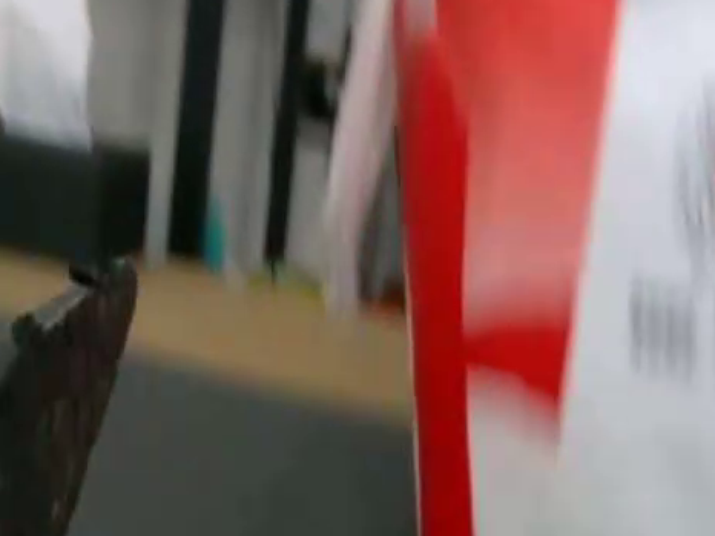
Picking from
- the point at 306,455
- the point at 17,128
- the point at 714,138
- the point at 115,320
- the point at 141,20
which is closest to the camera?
the point at 115,320

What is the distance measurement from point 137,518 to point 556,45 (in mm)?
313

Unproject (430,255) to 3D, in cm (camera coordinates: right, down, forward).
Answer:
(2.4, -0.3, 24.4)

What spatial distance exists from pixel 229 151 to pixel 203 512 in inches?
32.16

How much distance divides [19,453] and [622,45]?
176 mm

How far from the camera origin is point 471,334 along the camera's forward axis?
0.24m

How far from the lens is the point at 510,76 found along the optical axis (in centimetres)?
22.0

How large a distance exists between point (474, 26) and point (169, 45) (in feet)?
2.94

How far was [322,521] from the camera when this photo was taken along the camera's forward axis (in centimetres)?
44.7

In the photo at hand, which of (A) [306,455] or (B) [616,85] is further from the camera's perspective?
(A) [306,455]

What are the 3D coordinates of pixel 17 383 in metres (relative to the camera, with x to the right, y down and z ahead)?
(-0.041, 0.011, 0.092)

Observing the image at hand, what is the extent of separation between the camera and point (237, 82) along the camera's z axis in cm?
120.5

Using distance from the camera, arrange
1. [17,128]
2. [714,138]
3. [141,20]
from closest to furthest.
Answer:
[714,138]
[17,128]
[141,20]

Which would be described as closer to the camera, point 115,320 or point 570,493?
point 115,320

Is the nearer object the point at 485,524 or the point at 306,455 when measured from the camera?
the point at 485,524

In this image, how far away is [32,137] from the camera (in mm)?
783

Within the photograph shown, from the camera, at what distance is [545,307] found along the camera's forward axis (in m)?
0.22

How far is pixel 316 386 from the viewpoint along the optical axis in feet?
2.09

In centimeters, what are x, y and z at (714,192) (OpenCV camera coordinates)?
(10.0, -1.6, 20.5)

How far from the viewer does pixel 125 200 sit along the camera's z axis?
825mm

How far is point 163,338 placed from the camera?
66.8 cm

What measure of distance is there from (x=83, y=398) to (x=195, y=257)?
3.110ft

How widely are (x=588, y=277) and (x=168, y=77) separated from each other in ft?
3.04
